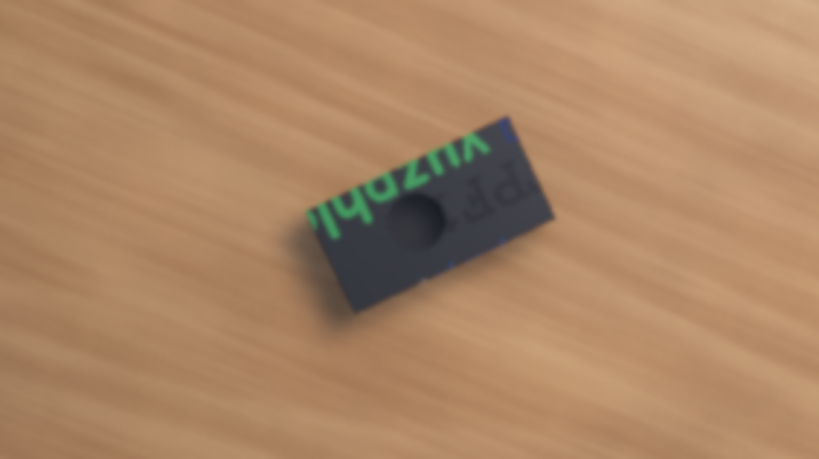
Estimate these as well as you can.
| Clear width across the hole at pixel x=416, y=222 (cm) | 1.7 centimetres |
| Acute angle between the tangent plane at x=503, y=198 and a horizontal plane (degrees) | 0° |
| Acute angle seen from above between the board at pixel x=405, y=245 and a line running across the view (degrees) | 25° |
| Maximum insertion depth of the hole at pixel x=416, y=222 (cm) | 0.7 centimetres |
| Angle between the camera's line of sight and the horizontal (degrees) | 88° |
